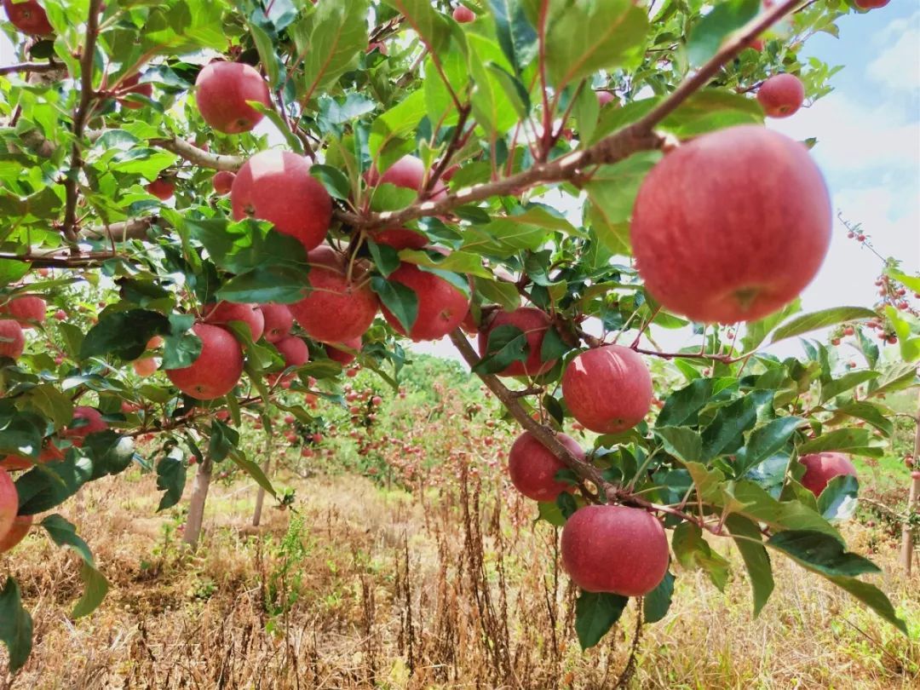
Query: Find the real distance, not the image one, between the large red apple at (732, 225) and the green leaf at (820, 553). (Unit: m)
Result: ~0.314 meters.
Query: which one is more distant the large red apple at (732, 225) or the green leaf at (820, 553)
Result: The green leaf.
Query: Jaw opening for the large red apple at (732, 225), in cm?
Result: ~8.2 centimeters.
